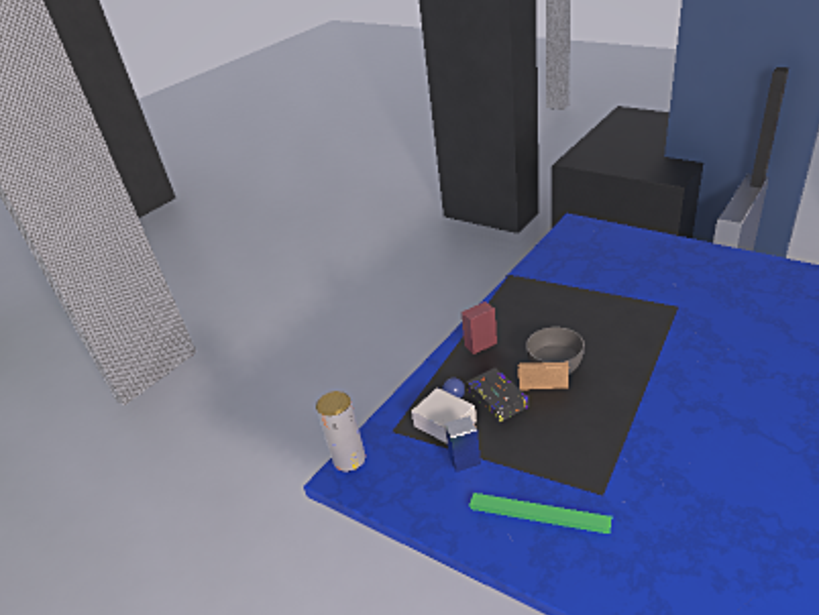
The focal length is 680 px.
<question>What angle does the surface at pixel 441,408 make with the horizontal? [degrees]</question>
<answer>0</answer>
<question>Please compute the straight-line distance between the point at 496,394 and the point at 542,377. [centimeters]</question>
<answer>9.0</answer>
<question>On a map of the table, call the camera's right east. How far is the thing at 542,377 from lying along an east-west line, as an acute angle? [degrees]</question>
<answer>5</answer>
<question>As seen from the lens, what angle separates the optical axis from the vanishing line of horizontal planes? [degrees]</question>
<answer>35</answer>
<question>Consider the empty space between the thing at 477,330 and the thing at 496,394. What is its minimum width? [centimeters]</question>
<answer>8.1</answer>
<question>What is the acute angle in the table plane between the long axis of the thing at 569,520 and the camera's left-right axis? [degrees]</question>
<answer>20</answer>
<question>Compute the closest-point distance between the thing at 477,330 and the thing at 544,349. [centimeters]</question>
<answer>7.4</answer>
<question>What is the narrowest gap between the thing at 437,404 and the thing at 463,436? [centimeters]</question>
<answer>2.4</answer>
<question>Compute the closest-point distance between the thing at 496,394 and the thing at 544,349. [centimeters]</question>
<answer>5.9</answer>
